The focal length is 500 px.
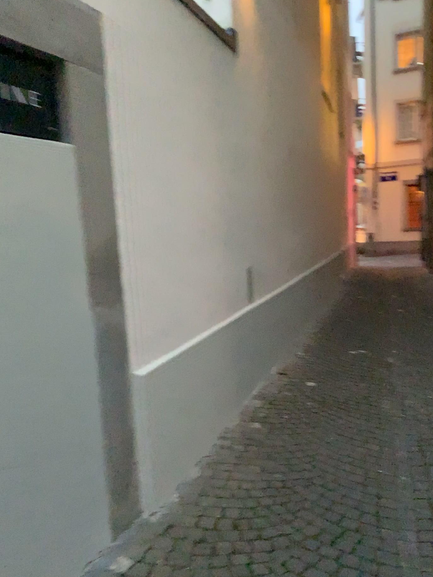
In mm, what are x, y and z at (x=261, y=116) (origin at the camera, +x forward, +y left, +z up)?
(4482, -406, 1547)

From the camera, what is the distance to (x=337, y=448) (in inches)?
114

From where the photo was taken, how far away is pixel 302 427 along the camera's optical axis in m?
3.20

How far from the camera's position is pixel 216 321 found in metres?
3.30

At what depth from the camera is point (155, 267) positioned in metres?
2.46

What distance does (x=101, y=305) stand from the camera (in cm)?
204

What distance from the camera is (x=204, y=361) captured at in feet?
9.91

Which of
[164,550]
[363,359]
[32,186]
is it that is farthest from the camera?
[363,359]

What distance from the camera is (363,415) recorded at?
3.41m

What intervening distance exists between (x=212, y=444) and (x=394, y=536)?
3.80 feet

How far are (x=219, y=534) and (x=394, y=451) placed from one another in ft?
4.20

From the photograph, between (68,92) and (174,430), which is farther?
(174,430)

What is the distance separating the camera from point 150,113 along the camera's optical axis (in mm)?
2428

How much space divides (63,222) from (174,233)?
0.93m

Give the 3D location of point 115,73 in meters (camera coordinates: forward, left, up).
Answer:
(2.10, 0.43, 0.91)

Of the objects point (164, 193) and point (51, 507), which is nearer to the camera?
point (51, 507)

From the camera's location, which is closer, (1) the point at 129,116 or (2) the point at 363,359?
(1) the point at 129,116

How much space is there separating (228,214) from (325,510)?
6.78 feet

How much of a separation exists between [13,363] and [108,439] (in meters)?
0.64

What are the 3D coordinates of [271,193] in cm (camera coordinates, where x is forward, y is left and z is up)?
(481, -53, 91)

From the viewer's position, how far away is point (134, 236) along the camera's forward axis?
2.26 meters

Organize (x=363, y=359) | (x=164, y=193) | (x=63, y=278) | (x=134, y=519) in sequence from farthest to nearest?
(x=363, y=359) → (x=164, y=193) → (x=134, y=519) → (x=63, y=278)

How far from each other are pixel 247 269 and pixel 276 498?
2.06m
